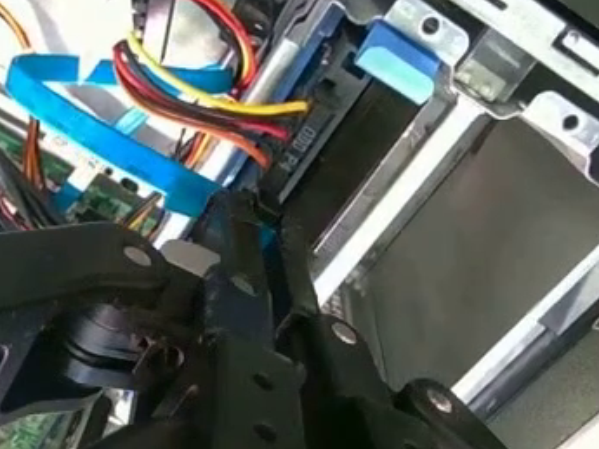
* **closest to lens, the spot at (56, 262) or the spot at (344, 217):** the spot at (56, 262)
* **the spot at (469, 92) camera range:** 155 mm
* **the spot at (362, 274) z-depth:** 339 mm
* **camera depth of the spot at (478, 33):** 149 mm
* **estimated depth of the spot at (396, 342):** 269 mm
